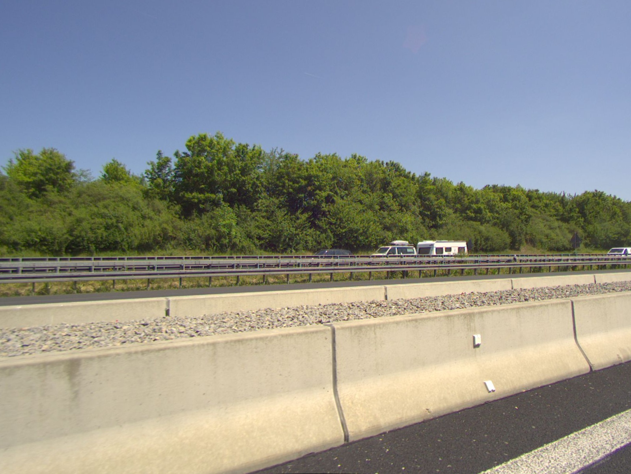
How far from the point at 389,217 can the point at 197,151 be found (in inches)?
994

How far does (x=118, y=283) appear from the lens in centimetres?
1769

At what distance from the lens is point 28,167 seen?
132ft

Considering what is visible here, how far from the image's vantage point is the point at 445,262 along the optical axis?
25505 mm

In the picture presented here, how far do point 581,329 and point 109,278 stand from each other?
18201 mm

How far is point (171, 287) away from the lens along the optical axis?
1559 cm

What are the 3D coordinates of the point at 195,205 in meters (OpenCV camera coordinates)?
(-13.12, -3.27, 42.81)

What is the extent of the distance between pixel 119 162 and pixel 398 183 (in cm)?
3681

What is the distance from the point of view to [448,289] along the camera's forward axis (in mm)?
7384

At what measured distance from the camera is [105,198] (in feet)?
126

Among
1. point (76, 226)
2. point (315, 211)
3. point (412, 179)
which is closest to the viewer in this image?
point (76, 226)

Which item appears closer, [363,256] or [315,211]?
[363,256]

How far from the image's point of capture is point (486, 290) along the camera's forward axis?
701cm

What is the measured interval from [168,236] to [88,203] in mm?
8087

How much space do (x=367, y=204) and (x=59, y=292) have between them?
40782 millimetres

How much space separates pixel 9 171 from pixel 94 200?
10.9 meters

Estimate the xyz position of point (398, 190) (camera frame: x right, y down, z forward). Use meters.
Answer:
(12.08, -6.41, 56.25)

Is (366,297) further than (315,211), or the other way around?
(315,211)

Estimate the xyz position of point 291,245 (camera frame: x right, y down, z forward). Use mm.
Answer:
(-2745, 964, 44715)

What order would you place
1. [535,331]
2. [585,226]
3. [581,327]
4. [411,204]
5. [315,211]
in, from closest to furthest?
[535,331], [581,327], [315,211], [411,204], [585,226]

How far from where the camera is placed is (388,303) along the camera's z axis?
17.7 ft

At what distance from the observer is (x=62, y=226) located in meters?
34.2

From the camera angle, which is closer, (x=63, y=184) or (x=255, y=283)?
(x=255, y=283)
